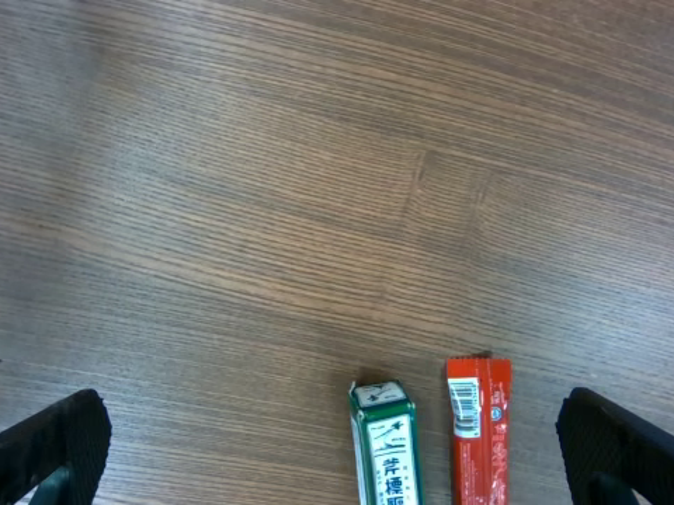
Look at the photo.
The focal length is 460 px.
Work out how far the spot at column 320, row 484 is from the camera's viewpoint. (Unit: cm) Roughly 25.2cm.
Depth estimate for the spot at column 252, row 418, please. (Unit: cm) The spot at column 252, row 418 sits about 24.3cm away.
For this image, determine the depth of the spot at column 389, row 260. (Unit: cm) I'd estimate 24.2cm.
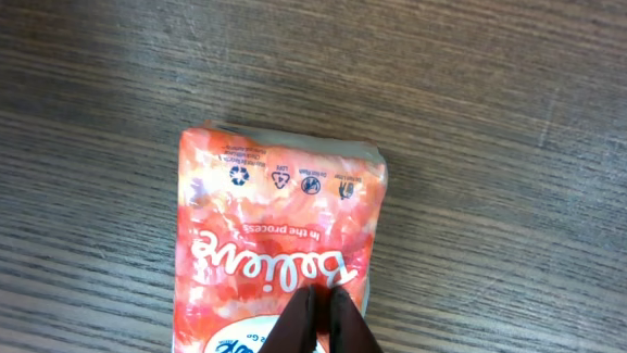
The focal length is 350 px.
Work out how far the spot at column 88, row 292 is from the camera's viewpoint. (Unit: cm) Roughly 13.3cm.
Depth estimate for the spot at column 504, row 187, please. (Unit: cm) The spot at column 504, row 187 sits about 10.6cm away.
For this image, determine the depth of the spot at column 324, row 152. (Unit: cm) I'd estimate 9.3cm.
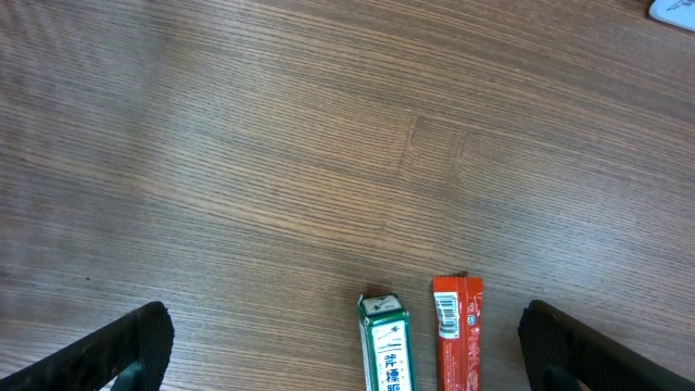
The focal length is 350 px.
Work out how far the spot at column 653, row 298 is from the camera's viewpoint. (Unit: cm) Roughly 27.2cm.
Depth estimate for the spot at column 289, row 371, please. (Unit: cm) The spot at column 289, row 371 sits about 24.8cm away.
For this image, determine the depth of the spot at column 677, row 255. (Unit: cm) I'd estimate 27.0cm.
